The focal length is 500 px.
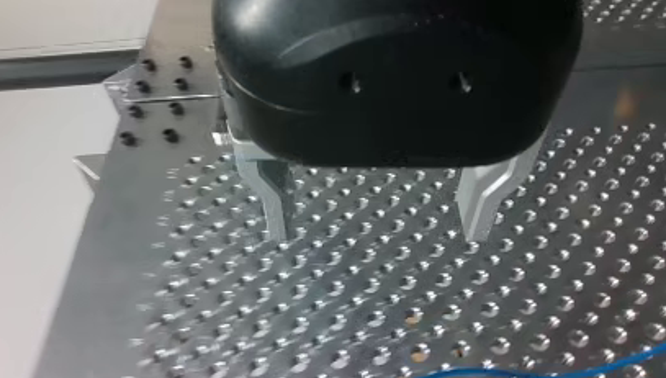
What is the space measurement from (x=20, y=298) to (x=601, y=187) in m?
0.374

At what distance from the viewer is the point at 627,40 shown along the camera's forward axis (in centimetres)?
42.2

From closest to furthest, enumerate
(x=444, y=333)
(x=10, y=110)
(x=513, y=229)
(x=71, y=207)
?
(x=444, y=333) → (x=513, y=229) → (x=71, y=207) → (x=10, y=110)

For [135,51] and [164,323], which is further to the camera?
[135,51]

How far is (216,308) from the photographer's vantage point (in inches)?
10.46

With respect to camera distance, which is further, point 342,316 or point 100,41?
point 100,41

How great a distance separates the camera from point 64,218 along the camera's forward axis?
361mm

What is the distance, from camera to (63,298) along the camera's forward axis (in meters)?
0.274

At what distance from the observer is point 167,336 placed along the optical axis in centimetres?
25.6

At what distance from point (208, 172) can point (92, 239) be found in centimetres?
8.2

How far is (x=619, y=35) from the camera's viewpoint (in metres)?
0.428

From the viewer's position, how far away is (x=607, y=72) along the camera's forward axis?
1.290 ft

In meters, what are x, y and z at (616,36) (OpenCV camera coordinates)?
(0.241, -0.130, 0.425)

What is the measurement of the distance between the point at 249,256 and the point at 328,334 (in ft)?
0.223

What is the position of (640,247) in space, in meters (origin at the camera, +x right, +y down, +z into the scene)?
(0.176, 0.034, 0.282)

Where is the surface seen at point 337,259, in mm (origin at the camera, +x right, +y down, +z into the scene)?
(3, 40, 284)

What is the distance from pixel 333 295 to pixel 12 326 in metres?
0.199

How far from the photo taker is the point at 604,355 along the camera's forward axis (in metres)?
0.240

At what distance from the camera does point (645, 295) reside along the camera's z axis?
10.26 inches

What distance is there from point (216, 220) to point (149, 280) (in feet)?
0.173

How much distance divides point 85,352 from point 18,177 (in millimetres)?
210

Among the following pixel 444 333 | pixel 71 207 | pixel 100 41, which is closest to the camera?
pixel 444 333

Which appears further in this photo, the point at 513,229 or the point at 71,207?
the point at 71,207
